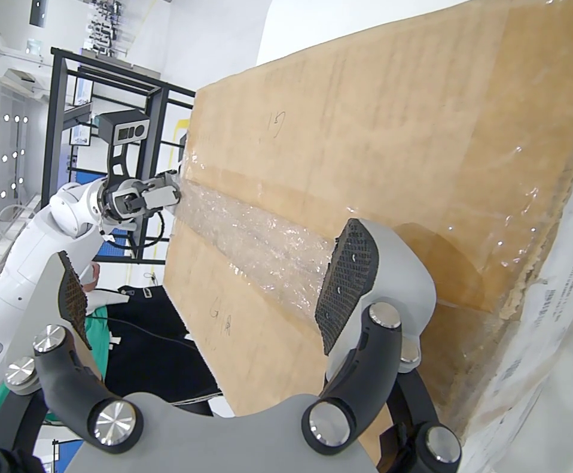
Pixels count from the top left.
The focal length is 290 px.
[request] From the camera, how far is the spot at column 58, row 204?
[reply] 15.8in
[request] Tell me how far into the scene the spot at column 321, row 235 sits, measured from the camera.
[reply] 5.5in
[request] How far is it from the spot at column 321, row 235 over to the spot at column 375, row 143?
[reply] 1.9in
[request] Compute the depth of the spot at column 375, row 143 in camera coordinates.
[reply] 5.4in
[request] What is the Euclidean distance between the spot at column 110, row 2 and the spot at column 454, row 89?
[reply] 211.8in
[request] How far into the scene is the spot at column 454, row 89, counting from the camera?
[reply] 4.6in
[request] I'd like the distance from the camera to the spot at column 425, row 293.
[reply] 3.2in
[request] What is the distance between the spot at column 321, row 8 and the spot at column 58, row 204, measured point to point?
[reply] 19.2in
